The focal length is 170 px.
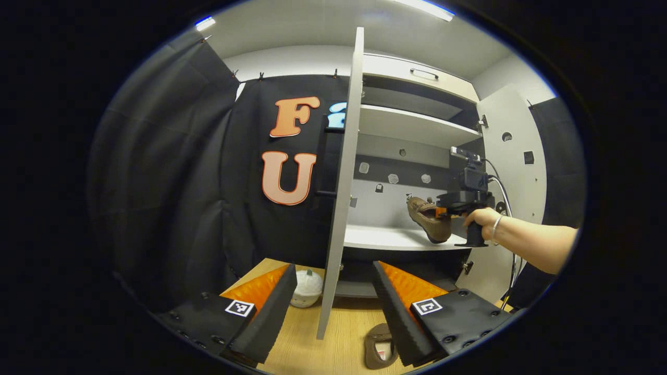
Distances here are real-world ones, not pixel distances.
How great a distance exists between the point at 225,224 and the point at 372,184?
845 millimetres

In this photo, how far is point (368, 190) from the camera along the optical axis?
0.749 metres

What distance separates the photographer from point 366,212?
29.63 inches

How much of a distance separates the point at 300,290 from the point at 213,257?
2.057 feet

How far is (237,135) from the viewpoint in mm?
815

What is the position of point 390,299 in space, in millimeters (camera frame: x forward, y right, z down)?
(81, 36, 79)

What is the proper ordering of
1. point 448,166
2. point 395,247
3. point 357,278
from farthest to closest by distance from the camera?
point 448,166
point 357,278
point 395,247

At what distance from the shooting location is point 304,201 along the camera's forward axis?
84.7 centimetres

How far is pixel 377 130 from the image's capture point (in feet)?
2.178

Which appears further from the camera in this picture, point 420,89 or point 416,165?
point 416,165

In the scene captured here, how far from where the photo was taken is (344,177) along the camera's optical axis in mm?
181

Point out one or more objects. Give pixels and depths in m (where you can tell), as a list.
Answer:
- wooden floor (323, 344)
- small white pumpkin (307, 286): 0.455 m
- shelf (385, 238): 0.501 m
- shoe (428, 219): 0.456 m

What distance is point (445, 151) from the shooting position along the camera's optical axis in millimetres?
711

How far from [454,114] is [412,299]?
0.925 metres

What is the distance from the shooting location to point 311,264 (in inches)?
34.35

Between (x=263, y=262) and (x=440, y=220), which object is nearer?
(x=440, y=220)

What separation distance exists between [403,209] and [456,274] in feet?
1.410

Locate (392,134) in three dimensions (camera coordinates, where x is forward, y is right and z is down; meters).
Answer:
(0.673, 0.266, -0.290)
